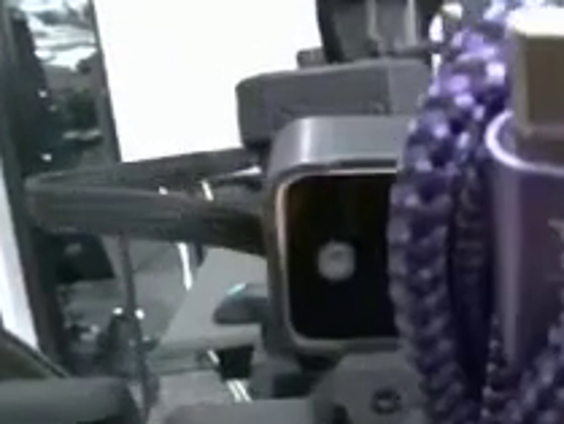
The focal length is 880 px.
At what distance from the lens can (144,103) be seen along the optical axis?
290.2cm

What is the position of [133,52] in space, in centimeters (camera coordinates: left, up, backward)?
(44.7, 49.0, -287.5)

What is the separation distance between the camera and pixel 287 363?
0.179 metres

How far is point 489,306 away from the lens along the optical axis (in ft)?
0.238

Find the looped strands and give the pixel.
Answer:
[538,417]

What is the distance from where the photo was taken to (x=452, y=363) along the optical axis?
0.074 meters

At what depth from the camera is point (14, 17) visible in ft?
11.484

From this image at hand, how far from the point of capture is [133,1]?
9.344 feet

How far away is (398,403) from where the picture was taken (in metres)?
0.168

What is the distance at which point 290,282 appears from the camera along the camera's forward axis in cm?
17.5

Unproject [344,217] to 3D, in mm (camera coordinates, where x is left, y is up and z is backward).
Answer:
(-13, -1, -172)

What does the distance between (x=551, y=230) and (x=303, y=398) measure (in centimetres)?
11.7

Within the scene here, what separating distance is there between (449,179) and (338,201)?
9.9 centimetres

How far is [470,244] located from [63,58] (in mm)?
3568
